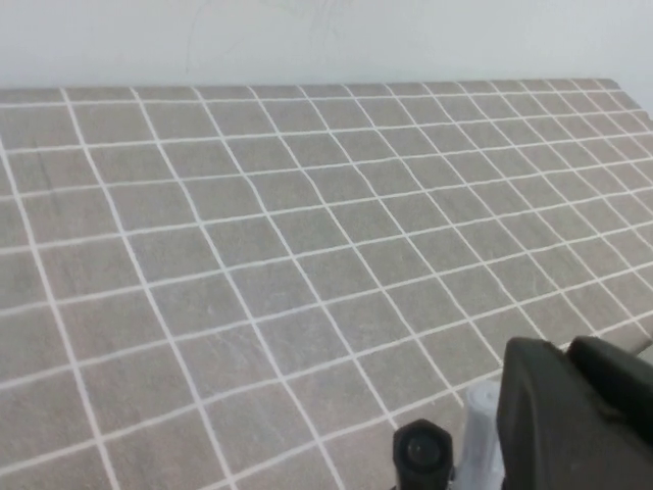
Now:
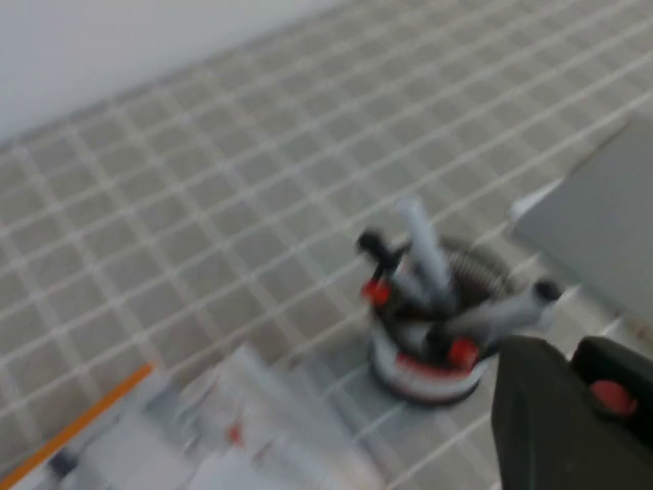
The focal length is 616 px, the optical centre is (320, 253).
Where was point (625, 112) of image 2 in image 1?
[650, 328]
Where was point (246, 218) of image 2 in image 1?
[133, 332]
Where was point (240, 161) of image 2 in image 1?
[150, 243]
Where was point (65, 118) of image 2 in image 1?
out of view
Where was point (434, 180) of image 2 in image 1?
[421, 349]
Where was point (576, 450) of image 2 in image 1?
on the gripper
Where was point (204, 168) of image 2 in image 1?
[91, 238]
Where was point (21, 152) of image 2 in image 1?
out of view
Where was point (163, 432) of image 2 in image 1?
out of view
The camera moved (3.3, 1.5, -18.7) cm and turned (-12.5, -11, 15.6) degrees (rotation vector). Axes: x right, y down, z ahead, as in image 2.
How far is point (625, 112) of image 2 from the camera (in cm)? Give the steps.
Match in image 1: (650, 328)
Lens distortion: small
With the camera's turn undone = (650, 328) rotated by (12.5, 11, -15.6) degrees = (818, 72)
Parallax in x = 818 − 625 = 193 px
Pixels from centre = 818 − 320 = 498 px
Depth = (focal length × move right − pixels from centre × move ahead) ÷ parallax = (616 × 3.3 − 498 × (-18.7)) ÷ 193 = (2032.8 − (-9312.6)) ÷ 193 = 11345.4 ÷ 193 = 58.8 cm
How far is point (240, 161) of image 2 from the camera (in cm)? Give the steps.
Match in image 1: (150, 243)
Lens distortion: small
With the camera's turn undone = (150, 243) rotated by (12.5, 11, -15.6) degrees = (255, 140)
Parallax in y = 140 − 161 = -21 px
Pixels from centre = 140 − 253 = -113 px
Depth = (focal length × move down − pixels from centre × move ahead) ÷ parallax = (616 × 1.5 − (-113) × (-18.7)) ÷ (-21) = (924 − 2113.1) ÷ (-21) = -1189.1 ÷ (-21) = 56.6 cm
